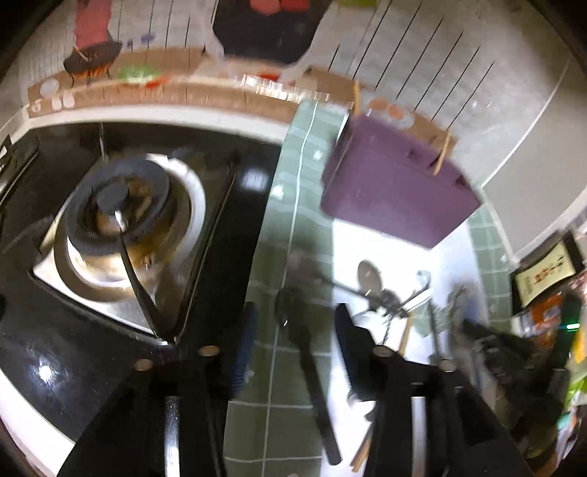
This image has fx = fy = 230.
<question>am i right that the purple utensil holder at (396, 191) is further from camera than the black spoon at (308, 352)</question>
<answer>yep</answer>
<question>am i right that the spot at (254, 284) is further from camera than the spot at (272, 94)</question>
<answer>nope</answer>
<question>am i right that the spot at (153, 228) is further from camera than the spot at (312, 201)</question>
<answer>nope</answer>
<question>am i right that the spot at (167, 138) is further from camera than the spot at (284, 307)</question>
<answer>yep</answer>
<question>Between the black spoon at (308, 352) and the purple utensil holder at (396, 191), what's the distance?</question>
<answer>6.9 inches</answer>
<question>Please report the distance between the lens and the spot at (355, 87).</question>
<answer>7.2 inches</answer>
